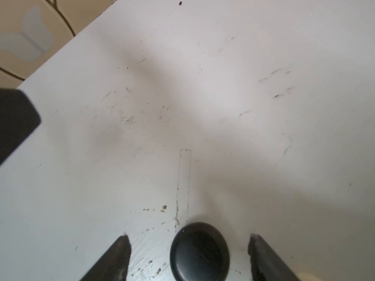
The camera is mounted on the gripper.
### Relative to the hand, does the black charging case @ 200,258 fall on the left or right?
Right.

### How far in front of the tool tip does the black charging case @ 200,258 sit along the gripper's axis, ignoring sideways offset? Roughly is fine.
Approximately 1 inch.

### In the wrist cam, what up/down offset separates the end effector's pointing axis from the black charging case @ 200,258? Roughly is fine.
Down by 2 inches.

